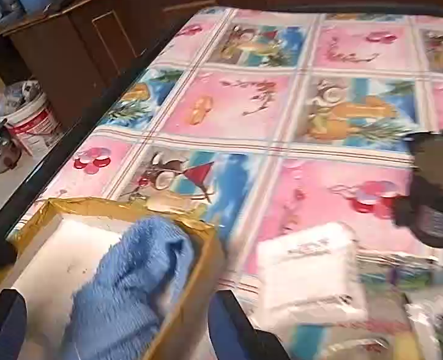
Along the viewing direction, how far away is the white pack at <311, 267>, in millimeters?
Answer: 241mm
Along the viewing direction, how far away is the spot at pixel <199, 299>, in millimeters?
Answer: 237mm
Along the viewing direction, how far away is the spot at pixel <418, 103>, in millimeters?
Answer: 352mm
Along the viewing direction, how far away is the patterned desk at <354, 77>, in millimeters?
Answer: 408mm
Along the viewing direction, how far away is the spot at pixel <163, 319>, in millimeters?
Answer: 227mm
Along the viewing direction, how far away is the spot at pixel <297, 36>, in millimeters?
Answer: 510mm
